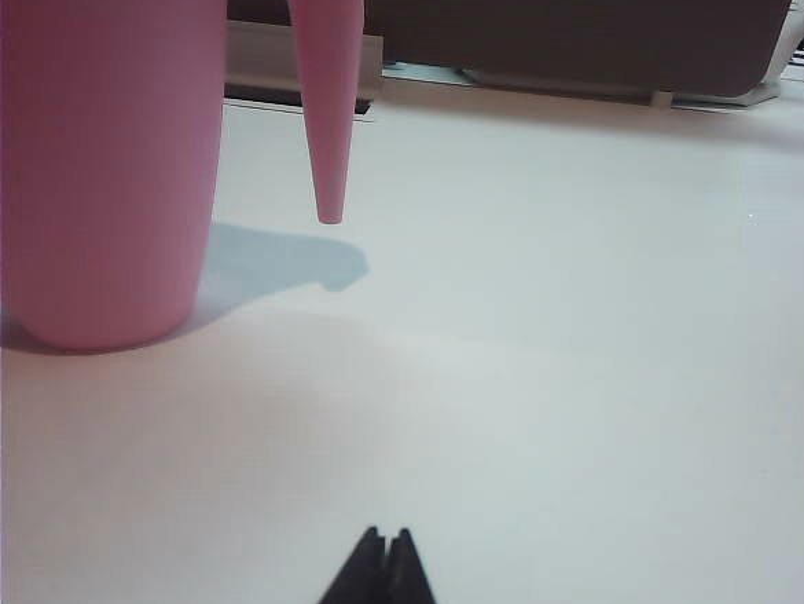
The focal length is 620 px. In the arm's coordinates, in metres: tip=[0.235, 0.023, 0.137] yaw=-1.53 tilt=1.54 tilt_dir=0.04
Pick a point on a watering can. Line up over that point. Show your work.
Watering can: at (102, 164)
Spot straight below the gripper: below the image
Error right in the image ≈ -0.137 m
Error up in the image ≈ 0.185 m
Image right, in the arm's axes = (cos(yaw), sin(yaw)) = (cos(-1.53), sin(-1.53)) = (0.041, -0.999)
Image up, in the arm's axes = (-sin(yaw), cos(yaw)) = (0.999, 0.041)
Move = error right · image right + error up · image up = -0.137 · (0.041, -0.999) + 0.185 · (0.999, 0.041) = (0.179, 0.144) m
Goal = tip + move = (0.235, 0.023) + (0.179, 0.144) = (0.414, 0.167) m
Length of the move = √(0.179² + 0.144²) = 0.230 m
Lined up before the move (within 0.02 m)? 0.230 ≥ 0.02, so no
